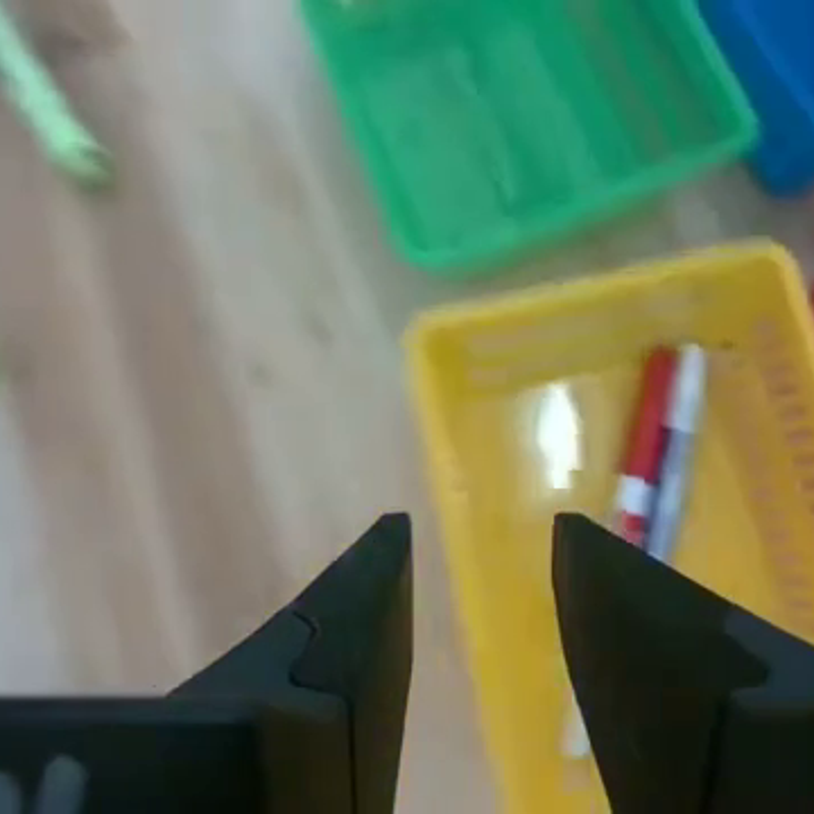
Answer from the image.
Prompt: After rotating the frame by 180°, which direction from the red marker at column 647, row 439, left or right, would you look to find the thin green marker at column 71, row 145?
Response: right

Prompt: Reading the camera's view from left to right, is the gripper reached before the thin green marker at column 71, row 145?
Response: no

